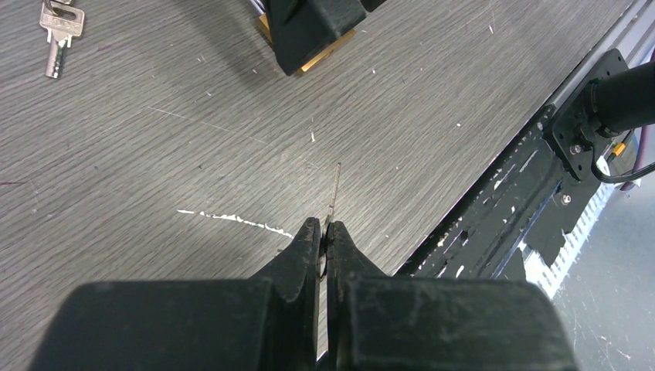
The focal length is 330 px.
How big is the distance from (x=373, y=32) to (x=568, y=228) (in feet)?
0.894

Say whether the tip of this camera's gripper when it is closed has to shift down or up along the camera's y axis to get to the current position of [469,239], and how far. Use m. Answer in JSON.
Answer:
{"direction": "down", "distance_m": 0.025}

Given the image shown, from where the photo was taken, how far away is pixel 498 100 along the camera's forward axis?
0.321 meters

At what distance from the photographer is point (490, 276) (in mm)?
282

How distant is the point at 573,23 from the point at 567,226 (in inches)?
9.95

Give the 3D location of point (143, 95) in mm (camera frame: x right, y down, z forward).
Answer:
(-105, -53, 190)

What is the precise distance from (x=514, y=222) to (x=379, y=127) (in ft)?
0.528

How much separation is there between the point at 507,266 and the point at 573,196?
0.127m

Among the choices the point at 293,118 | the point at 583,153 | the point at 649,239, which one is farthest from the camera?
the point at 649,239

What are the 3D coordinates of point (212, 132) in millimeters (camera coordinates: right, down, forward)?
(-70, -34, 204)

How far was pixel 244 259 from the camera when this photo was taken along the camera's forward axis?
0.659 feet

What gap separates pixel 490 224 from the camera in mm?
292

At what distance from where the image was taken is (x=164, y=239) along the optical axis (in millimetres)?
184

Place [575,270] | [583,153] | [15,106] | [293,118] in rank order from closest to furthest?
[15,106], [293,118], [575,270], [583,153]

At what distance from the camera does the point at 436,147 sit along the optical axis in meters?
0.278

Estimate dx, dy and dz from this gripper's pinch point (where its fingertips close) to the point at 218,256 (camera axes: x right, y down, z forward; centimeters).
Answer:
(-6.1, 2.3, 4.6)

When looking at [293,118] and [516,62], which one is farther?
[516,62]

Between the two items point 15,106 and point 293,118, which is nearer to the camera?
point 15,106

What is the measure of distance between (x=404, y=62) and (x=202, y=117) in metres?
0.169

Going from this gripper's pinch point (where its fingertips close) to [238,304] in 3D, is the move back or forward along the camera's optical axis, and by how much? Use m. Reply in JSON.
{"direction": "back", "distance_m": 0.116}

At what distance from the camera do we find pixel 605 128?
14.20 inches

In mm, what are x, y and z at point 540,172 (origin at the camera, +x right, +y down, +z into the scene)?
(213, -15, 331)

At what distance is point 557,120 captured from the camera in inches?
13.45

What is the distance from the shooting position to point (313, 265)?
0.093 metres

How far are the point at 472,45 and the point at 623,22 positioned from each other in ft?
1.033

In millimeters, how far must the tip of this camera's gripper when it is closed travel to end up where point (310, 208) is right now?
75

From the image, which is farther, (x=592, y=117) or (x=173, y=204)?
(x=592, y=117)
